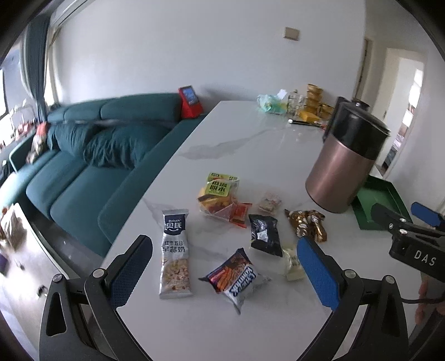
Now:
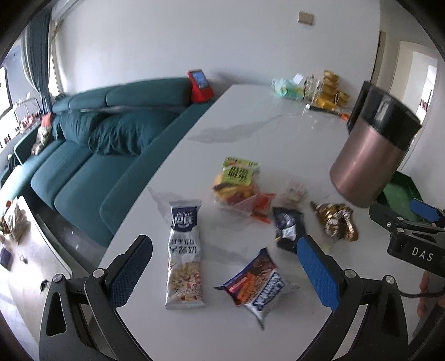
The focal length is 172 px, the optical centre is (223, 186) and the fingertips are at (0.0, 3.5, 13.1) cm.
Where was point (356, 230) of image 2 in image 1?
[325, 232]
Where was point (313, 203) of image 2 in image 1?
[286, 210]
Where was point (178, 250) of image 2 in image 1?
[170, 250]
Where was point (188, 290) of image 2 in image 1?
[178, 281]
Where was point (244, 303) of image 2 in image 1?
[222, 290]
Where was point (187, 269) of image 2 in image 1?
[177, 265]
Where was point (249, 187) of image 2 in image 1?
[227, 198]
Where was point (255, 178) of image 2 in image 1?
[232, 191]
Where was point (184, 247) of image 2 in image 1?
[175, 247]
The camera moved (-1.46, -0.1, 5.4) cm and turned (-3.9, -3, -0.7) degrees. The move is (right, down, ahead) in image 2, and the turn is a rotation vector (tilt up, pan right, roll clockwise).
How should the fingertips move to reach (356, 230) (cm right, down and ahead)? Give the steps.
Match in image 1: (325, 232)
Lens distortion: too large to triangulate
Depth ≈ 20.3 cm
Right of the camera ≈ 20.9 cm
Down from the camera ≈ 6.8 cm
Offset = (right, down, depth) − fingertips = (20.9, 6.8, 20.3) − (0.0, 3.5, 13.1) = (20.9, 3.3, 7.2) cm
Would the fingertips close on that exact spot? no
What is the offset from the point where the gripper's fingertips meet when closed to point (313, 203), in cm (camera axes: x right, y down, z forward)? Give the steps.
Match in image 1: (286, 210)
Lens distortion: too large to triangulate
Depth ≈ 28.4 cm
Right of the camera ≈ 16.5 cm
Down from the camera ≈ 3.0 cm
Offset = (right, down, depth) − fingertips = (16.5, 3.0, 28.4) − (0.0, 3.5, 13.1) = (16.5, -0.5, 15.3) cm
Would the fingertips close on that exact spot? no
